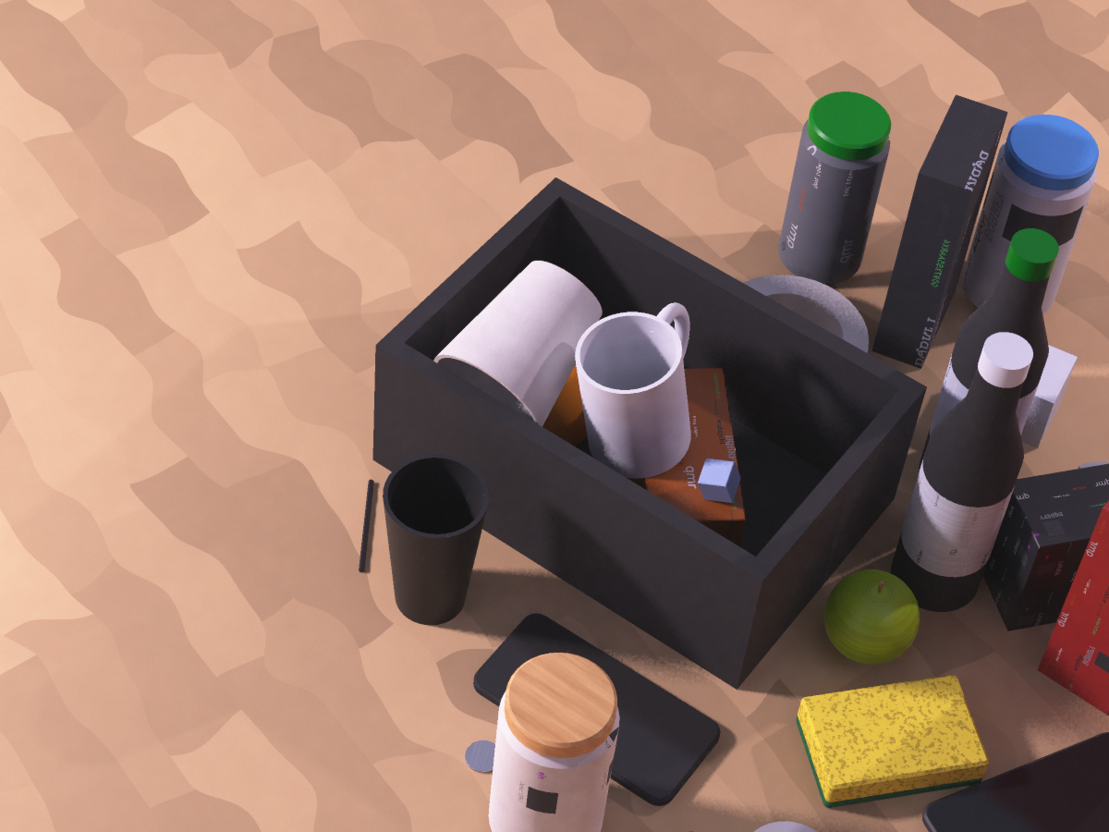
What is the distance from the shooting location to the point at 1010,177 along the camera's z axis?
1710mm

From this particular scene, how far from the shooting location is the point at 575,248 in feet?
5.615

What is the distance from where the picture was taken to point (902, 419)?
1.586m

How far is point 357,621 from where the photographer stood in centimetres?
159.3

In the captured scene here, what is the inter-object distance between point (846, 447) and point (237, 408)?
0.422 meters

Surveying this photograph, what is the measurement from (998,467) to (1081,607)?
10.6cm

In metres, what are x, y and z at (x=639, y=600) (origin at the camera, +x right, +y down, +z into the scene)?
(0.055, 0.119, 1.586)

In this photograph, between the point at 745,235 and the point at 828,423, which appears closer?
the point at 828,423

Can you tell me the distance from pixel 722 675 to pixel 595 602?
0.099m

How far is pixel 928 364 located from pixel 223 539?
0.526 metres

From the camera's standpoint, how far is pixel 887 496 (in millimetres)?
1669

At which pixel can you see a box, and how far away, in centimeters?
(938, 229), 166.5 centimeters

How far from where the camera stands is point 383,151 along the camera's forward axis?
1872 millimetres

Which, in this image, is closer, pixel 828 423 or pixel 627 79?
pixel 828 423

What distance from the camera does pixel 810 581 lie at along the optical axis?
1.602 meters

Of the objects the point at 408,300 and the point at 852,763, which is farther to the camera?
the point at 408,300

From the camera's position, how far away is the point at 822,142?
1.712 metres

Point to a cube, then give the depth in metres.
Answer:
[719, 480], 1.564 metres

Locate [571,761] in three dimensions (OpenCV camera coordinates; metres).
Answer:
(0.010, 0.197, 1.396)
